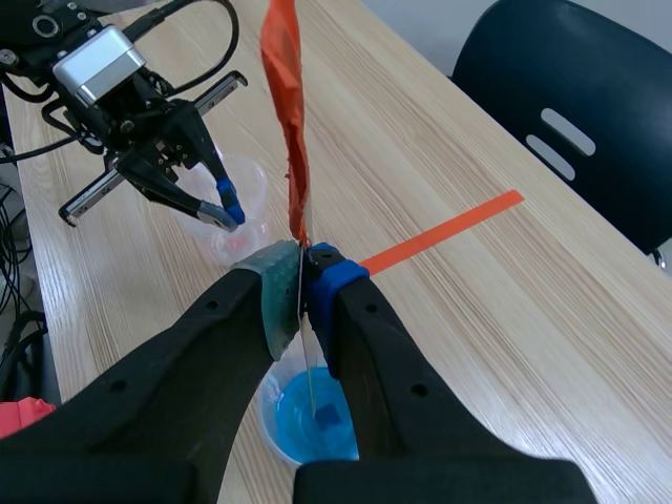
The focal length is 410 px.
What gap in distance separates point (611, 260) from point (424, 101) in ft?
1.044

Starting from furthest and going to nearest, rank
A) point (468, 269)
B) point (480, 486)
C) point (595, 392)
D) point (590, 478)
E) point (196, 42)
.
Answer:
1. point (196, 42)
2. point (468, 269)
3. point (595, 392)
4. point (590, 478)
5. point (480, 486)

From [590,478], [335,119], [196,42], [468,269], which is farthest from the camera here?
[196,42]

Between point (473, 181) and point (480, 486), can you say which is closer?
point (480, 486)

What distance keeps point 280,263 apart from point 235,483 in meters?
0.306

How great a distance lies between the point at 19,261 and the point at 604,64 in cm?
154.0

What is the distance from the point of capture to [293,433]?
0.343 metres

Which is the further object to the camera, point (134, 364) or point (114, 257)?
point (114, 257)

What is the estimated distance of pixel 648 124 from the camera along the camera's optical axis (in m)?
0.540

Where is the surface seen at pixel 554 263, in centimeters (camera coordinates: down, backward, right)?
(1.4, -44.4, 23.1)

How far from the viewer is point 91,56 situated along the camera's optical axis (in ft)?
0.764

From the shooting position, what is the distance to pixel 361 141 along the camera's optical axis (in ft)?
1.783

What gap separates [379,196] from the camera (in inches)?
19.46

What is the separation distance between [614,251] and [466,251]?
0.165 metres

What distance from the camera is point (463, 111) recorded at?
22.48 inches

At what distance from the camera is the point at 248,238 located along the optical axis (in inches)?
17.25

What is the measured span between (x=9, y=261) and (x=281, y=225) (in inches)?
47.31

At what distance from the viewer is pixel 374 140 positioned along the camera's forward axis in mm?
544

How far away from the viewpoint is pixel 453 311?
416 mm

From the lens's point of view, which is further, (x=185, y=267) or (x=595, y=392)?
(x=185, y=267)

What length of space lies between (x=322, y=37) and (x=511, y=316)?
0.530 meters

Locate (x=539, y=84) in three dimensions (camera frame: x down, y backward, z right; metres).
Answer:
(-0.263, -0.647, 0.312)

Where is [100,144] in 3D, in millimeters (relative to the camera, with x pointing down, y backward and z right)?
(-77, -295, -176)
